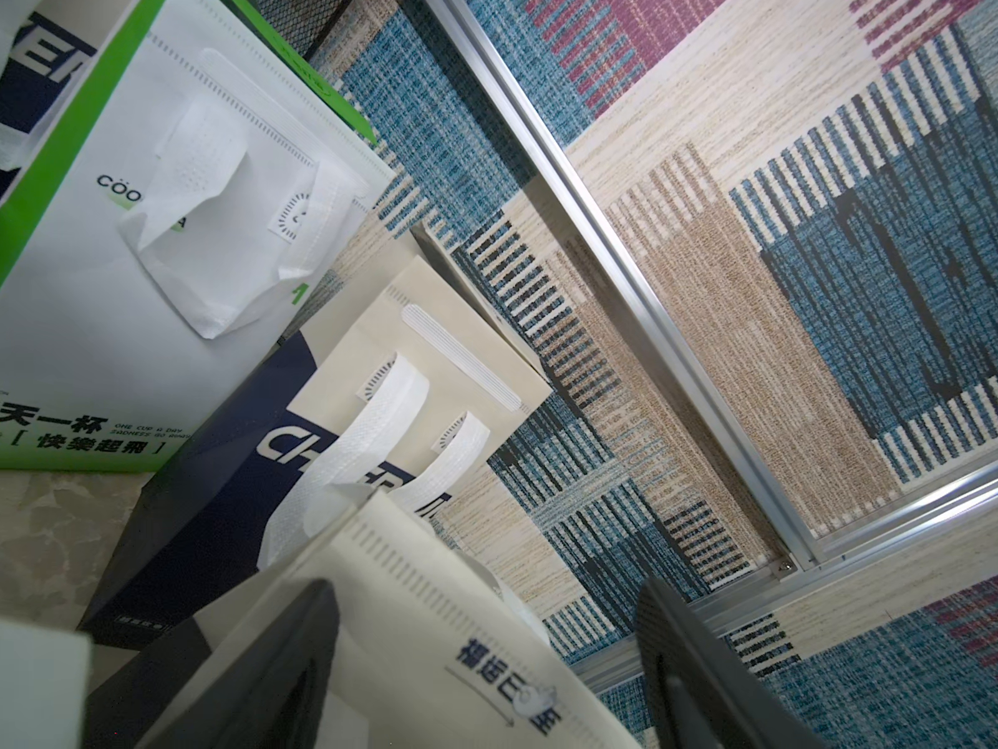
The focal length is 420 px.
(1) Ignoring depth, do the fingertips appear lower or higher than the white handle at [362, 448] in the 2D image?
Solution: lower
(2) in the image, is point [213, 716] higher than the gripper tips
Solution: no
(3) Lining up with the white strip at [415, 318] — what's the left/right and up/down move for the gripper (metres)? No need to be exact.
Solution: 0.04 meters to the left, 0.02 meters up
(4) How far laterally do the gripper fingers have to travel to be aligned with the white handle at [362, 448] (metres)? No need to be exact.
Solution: 0.06 meters to the left
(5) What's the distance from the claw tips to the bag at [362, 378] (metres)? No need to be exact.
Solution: 0.13 meters
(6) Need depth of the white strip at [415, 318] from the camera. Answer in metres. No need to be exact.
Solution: 0.20 meters
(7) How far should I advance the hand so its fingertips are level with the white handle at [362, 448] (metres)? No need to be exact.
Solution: 0.09 meters
